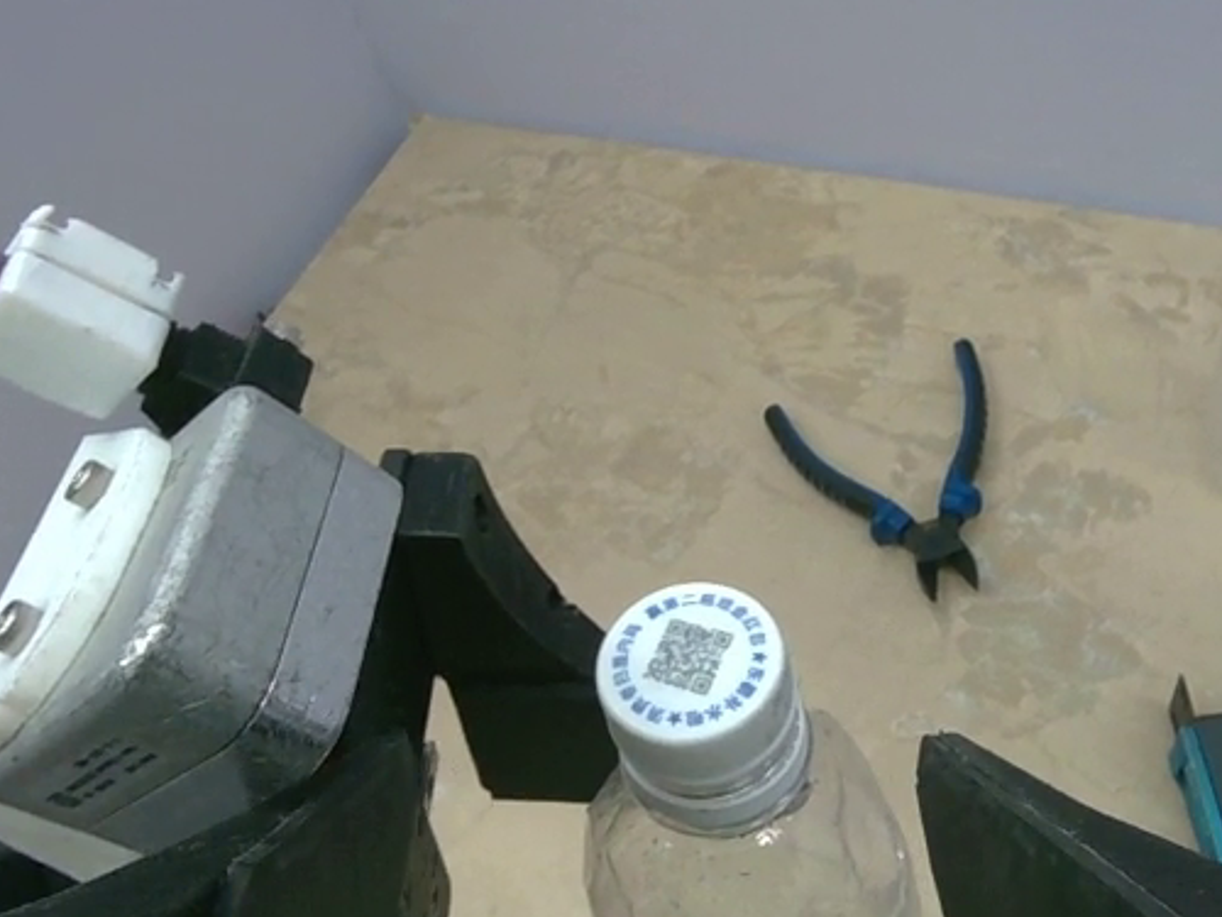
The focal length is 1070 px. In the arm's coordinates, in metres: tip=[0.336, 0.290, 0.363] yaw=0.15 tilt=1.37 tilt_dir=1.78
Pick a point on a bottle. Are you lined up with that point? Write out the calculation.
Bottle: at (744, 847)
Where the gripper would land if lowered vertically: (707, 822)
Gap right in the picture ≈ 0.003 m
Gap up in the picture ≈ 0.000 m
Picture right, in the arm's axes = (cos(yaw), sin(yaw)) = (cos(0.15), sin(0.15)) = (0.989, 0.149)
Picture up, in the arm's axes = (-sin(yaw), cos(yaw)) = (-0.149, 0.989)
Move = gap right × picture right + gap up × picture up = 0.003 × (0.989, 0.149) + 0.000 × (-0.149, 0.989) = (0.003, 0.000) m
New position = tip + move = (0.336, 0.290) + (0.003, 0.000) = (0.339, 0.290) m
Distance to move = √(0.003² + 0.000²) = 0.003 m
Lined up (within 0.02 m)? 0.003 < 0.02, so yes
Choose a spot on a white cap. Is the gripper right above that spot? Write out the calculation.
White cap: at (695, 666)
Where the gripper would land if lowered vertically: (707, 822)
Gap right in the picture ≈ 0.004 m
Gap up in the picture ≈ 0.017 m
Picture right, in the arm's axes = (cos(yaw), sin(yaw)) = (cos(0.15), sin(0.15)) = (0.989, 0.149)
Picture up, in the arm's axes = (-sin(yaw), cos(yaw)) = (-0.149, 0.989)
Move = gap right × picture right + gap up × picture up = 0.004 × (0.989, 0.149) + 0.017 × (-0.149, 0.989) = (0.001, 0.017) m
New position = tip + move = (0.336, 0.290) + (0.001, 0.017) = (0.337, 0.307) m
Distance to move = √(0.001² + 0.017²) = 0.017 m
Lined up (within 0.02 m)? 0.017 < 0.02, so yes
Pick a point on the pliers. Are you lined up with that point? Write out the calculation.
Pliers: at (932, 541)
Where the gripper would land if lowered vertically: (707, 822)
Gap right in the picture ≈ 0.042 m
Gap up in the picture ≈ 0.229 m
Picture right, in the arm's axes = (cos(yaw), sin(yaw)) = (cos(0.15), sin(0.15)) = (0.989, 0.149)
Picture up, in the arm's axes = (-sin(yaw), cos(yaw)) = (-0.149, 0.989)
Move = gap right × picture right + gap up × picture up = 0.042 × (0.989, 0.149) + 0.229 × (-0.149, 0.989) = (0.007, 0.233) m
New position = tip + move = (0.336, 0.290) + (0.007, 0.233) = (0.343, 0.523) m
Distance to move = √(0.007² + 0.233²) = 0.233 m
Lined up (within 0.02 m)? 0.233 ≥ 0.02, so no
